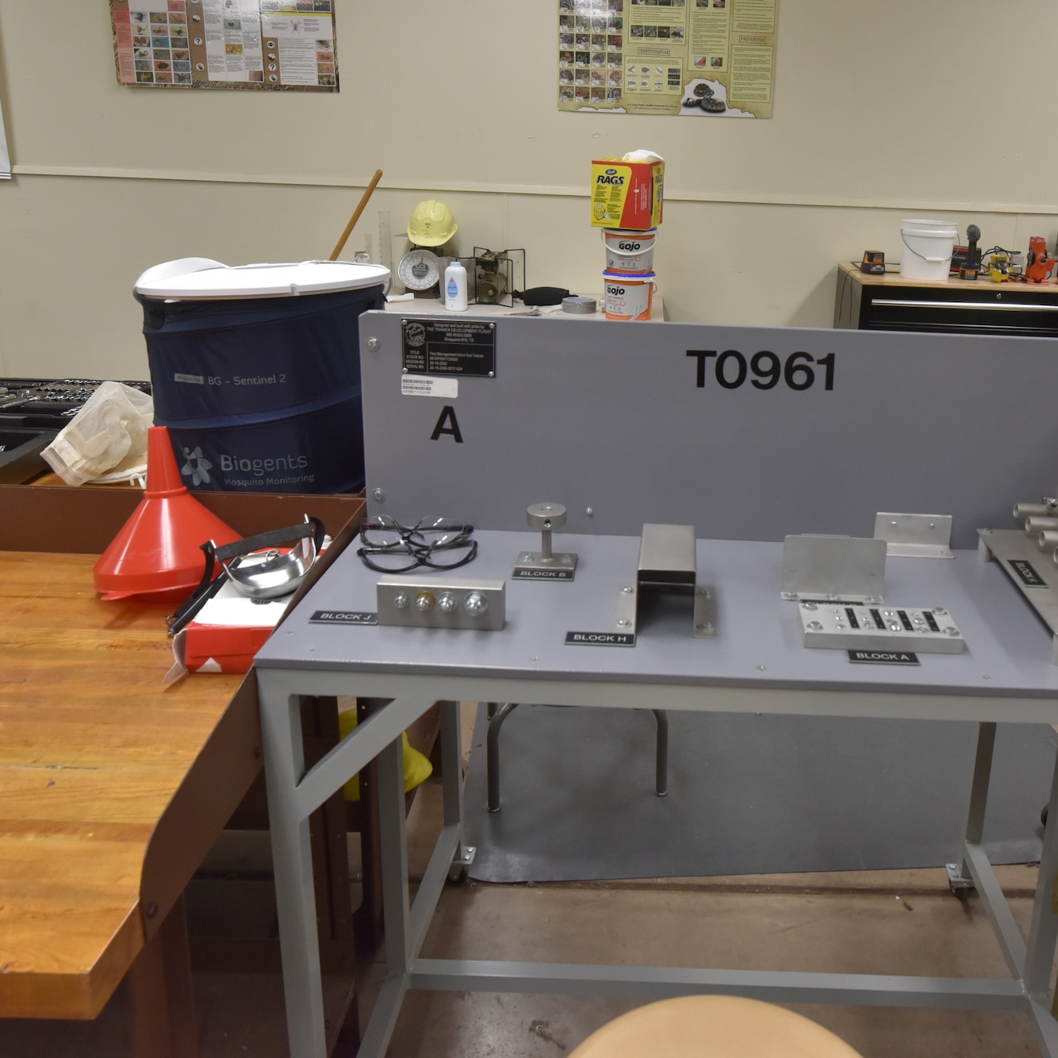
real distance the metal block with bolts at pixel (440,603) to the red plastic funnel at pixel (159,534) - 0.42 meters
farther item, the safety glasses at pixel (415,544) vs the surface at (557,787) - the surface at (557,787)
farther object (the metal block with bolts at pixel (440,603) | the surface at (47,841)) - the metal block with bolts at pixel (440,603)
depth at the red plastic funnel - 1.57 meters
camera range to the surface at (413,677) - 1.33 meters
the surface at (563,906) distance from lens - 2.05 meters
